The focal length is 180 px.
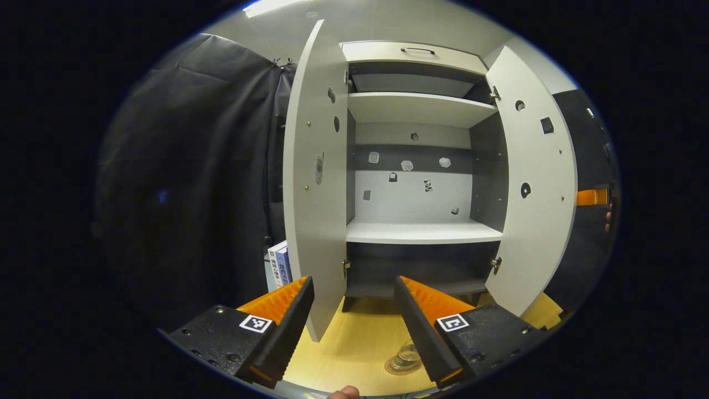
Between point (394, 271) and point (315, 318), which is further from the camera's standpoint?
point (394, 271)

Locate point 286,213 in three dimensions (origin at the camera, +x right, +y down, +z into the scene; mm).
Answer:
(-75, 15, 188)

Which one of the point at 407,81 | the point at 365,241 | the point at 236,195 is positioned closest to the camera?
the point at 365,241

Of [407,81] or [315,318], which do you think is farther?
[407,81]

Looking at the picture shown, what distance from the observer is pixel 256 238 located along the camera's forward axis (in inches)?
27.89

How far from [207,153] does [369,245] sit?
74.9 centimetres

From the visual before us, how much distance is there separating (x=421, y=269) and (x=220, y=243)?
0.799 m

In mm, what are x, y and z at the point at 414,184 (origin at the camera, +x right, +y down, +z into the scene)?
(236, -75, 651)

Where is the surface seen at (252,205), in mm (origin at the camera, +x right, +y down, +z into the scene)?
(-442, 20, 690)

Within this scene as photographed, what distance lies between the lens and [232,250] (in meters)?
0.623

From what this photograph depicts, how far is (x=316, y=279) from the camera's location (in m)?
0.240

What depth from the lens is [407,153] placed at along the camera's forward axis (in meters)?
0.643

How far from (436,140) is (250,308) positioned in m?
0.759

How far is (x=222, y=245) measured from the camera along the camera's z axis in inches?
22.70

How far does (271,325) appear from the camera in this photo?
62 mm

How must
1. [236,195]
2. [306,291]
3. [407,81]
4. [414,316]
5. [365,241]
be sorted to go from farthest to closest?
[236,195] → [407,81] → [365,241] → [306,291] → [414,316]

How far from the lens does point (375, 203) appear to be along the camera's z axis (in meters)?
0.685

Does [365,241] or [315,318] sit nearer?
[315,318]

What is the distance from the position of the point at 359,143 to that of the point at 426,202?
0.375 metres

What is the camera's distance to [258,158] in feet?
2.232

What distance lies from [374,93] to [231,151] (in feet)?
1.915

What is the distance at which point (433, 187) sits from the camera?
2.095ft

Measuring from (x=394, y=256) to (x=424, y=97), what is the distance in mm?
657
